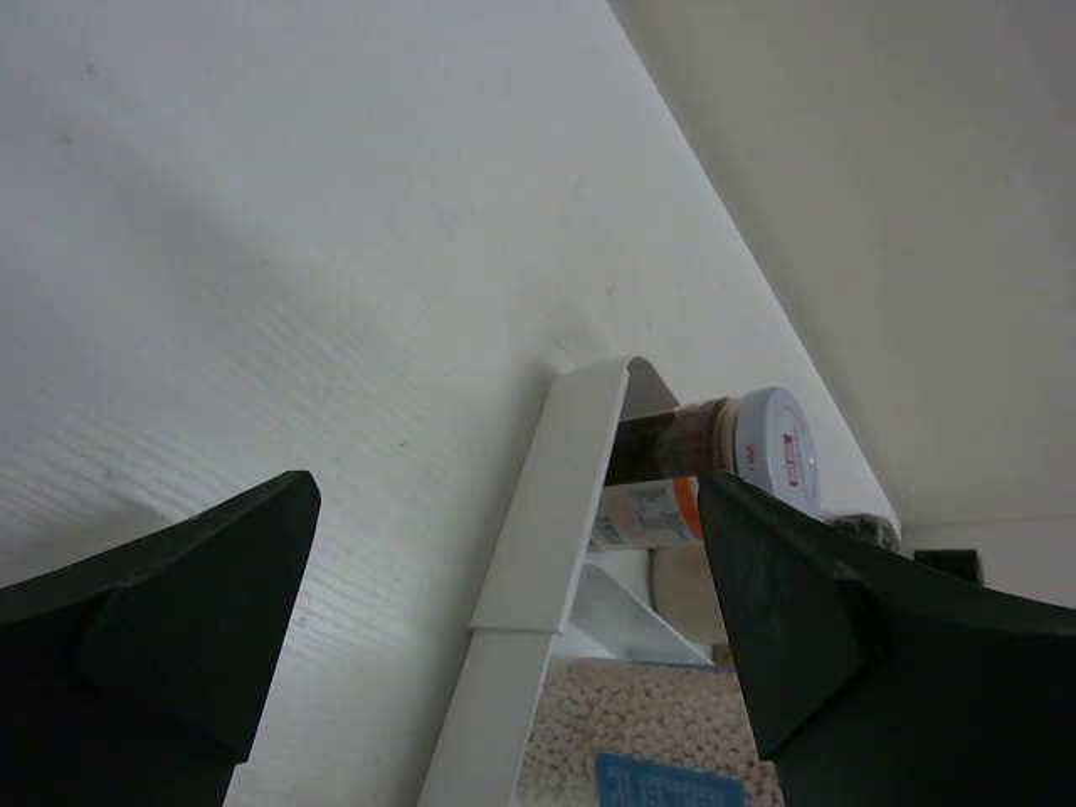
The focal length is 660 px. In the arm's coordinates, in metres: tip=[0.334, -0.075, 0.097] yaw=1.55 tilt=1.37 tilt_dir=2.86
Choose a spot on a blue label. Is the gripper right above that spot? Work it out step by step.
Blue label: pixel (629, 782)
Going straight down, the gripper lands at: (298, 528)
Error right in the picture ~ 0.092 m
Error up in the picture ~ -0.074 m
Picture right, in the arm's axes = (cos(yaw), sin(yaw)) = (cos(1.55), sin(1.55)) = (0.021, 1.000)
Picture up, in the arm's axes = (-sin(yaw), cos(yaw)) = (-1.000, 0.021)
Move = error right * picture right + error up * picture up = 0.092 * (0.021, 1.000) + (-0.074) * (-1.000, 0.021) = (0.076, 0.090) m
New position = tip + move = (0.334, -0.075) + (0.076, 0.090) = (0.410, 0.015) m
Distance to move = sqrt(0.076**2 + 0.090**2) = 0.118 m
Lined up (within 0.02 m)? 0.118 >= 0.02, so no
